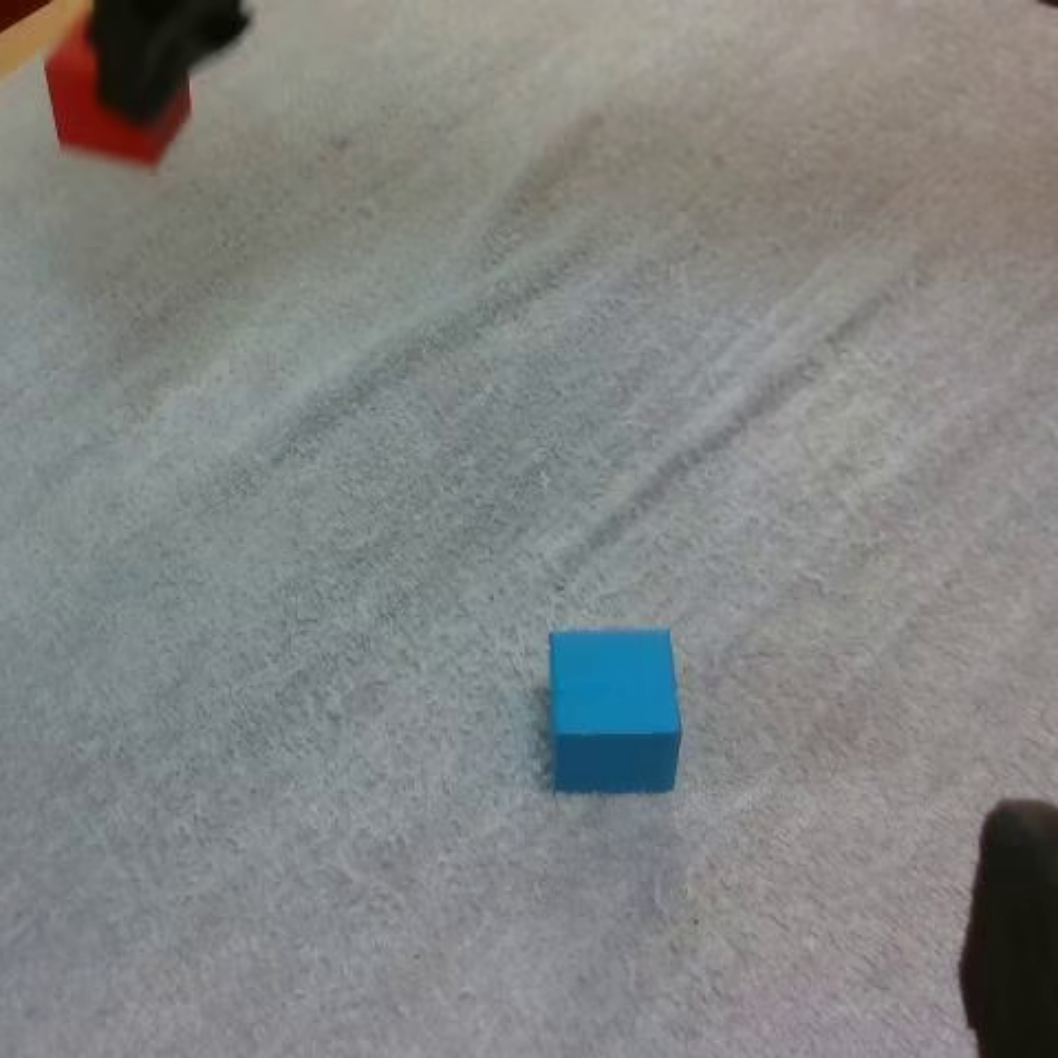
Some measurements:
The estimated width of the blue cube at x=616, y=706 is 0.04 m.
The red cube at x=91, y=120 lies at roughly 0.50 m from the camera.
